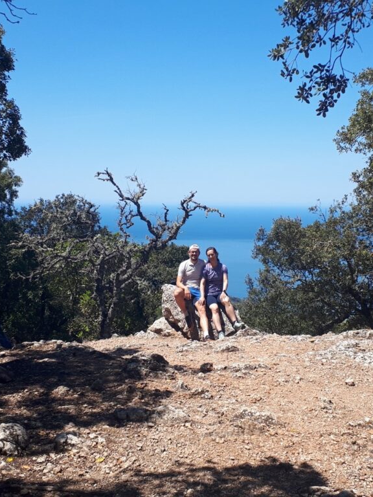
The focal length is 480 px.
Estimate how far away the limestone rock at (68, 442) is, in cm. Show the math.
Edge pixels: (54, 447), (81, 439)
True size ≈ 24.1 cm
Size in the image = √((81 − 54)² + (447 − 439)²) = 28 px
Distance from the camera = focal length × true size / size in the image = 480 × 24.1 / 28 = 413.1 cm
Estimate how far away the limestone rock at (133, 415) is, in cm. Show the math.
Edge pixels: (113, 414), (148, 414)
True size ≈ 36.4 cm
Size in the image = 148 − 113 = 35 px
Distance from the camera = focal length × true size / size in the image = 480 × 36.4 / 35 = 499.2 cm
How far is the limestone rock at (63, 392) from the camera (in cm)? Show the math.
Edge pixels: (50, 393), (72, 390)
True size ≈ 25.7 cm
Size in the image = √((72 − 50)² + (393 − 390)²) = 22 px
Distance from the camera = focal length × true size / size in the image = 480 × 25.7 / 22 = 560.7 cm
